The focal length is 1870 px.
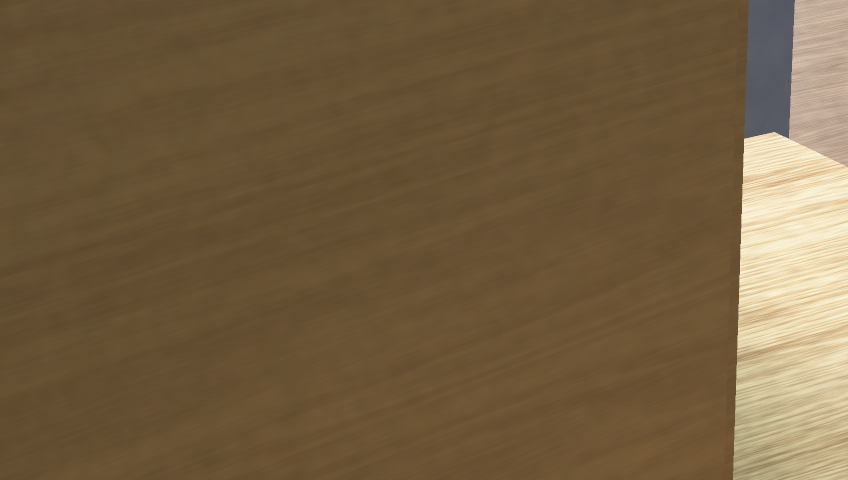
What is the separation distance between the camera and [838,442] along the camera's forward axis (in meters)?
0.671

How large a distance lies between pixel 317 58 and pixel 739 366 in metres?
0.363

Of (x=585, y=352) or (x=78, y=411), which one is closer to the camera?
(x=78, y=411)

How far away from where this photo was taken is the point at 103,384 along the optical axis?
399 mm

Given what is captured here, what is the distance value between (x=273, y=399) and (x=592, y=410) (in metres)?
0.106

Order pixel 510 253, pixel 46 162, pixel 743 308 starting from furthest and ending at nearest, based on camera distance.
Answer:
pixel 743 308 > pixel 510 253 > pixel 46 162

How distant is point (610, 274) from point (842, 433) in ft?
0.736

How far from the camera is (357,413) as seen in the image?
0.447 meters

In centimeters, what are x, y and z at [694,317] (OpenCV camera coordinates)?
(7.4, 2.1, 51.3)

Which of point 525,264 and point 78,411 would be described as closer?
point 78,411

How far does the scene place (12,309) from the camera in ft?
1.246

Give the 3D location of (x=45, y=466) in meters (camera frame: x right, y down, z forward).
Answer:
(-0.080, 0.048, 0.396)

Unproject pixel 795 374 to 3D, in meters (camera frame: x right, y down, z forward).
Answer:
(0.143, 0.052, 0.720)

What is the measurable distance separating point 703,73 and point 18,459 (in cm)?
20.4

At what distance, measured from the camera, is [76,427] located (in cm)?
39.8

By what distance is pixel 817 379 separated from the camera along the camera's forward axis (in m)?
0.716

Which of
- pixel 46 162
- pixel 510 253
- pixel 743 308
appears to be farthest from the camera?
pixel 743 308

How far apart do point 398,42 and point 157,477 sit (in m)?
0.111

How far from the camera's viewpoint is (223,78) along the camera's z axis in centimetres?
39.5

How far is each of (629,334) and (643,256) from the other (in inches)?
0.86

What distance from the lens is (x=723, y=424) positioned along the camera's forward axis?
1.755 feet

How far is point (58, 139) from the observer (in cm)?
37.5
